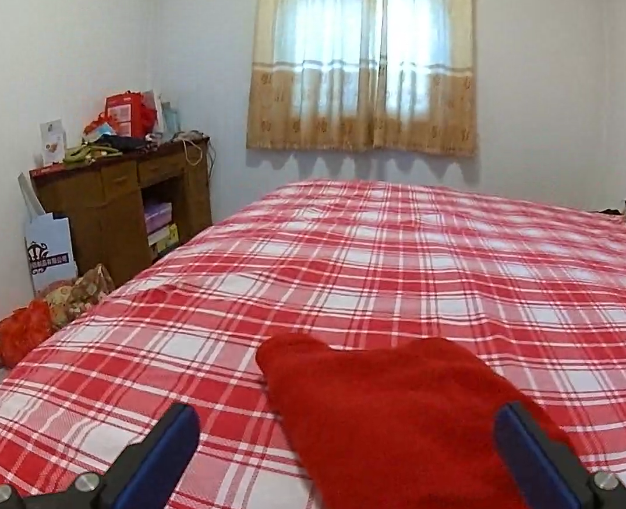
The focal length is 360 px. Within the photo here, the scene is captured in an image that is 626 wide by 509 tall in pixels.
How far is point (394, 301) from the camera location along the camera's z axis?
508 millimetres

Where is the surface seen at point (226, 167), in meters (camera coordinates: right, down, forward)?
(-0.619, -0.629, 2.455)

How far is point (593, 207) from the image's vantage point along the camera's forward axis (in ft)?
6.253

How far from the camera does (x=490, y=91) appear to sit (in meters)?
1.901

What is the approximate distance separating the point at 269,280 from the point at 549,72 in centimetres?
234.8

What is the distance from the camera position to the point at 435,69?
1.915 metres

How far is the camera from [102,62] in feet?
5.894

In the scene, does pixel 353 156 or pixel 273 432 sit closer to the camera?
pixel 273 432

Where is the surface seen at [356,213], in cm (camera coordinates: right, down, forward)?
(11.8, -11.6, 98.0)

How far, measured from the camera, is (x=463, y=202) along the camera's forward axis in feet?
3.935

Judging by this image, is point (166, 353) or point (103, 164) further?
point (103, 164)

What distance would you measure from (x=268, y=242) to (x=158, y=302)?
0.925 ft

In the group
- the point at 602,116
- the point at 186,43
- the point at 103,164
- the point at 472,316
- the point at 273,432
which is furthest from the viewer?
the point at 186,43

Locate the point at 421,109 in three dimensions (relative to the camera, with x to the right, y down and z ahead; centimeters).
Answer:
(64.8, -92.2, 201.9)

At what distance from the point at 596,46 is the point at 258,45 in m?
2.309

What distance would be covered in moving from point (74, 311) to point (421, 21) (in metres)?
2.506

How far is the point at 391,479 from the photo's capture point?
195 millimetres

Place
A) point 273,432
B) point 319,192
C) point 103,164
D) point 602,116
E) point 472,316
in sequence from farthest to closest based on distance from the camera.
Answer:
point 602,116 → point 103,164 → point 319,192 → point 472,316 → point 273,432

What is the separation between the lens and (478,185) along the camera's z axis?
2.120m

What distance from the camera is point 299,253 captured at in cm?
66.8

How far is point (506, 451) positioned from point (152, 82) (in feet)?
9.708

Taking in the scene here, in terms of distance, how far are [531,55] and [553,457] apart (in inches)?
100.07

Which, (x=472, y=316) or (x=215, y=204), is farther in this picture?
(x=215, y=204)
